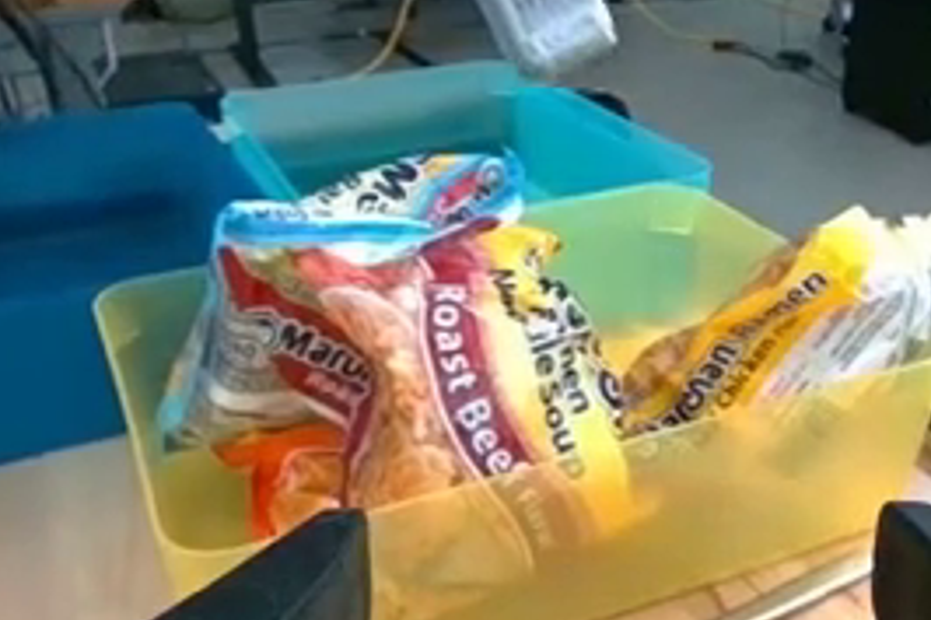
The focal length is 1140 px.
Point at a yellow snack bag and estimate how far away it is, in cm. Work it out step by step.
Pixel: (831, 317)
Opposite edges: (779, 249), (820, 383)
Span in pixels = sqrt((820 - 779)^2 + (383 - 249)^2) = 140 px
Actual span ≈ 4.3 cm
Depth = focal length * actual span / span in pixels = 1140 * 4.3 / 140 = 35.0 cm
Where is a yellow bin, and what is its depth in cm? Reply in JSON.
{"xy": [761, 485], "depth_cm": 34.4}
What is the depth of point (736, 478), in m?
0.338
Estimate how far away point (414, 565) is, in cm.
30.2
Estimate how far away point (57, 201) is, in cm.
63.1
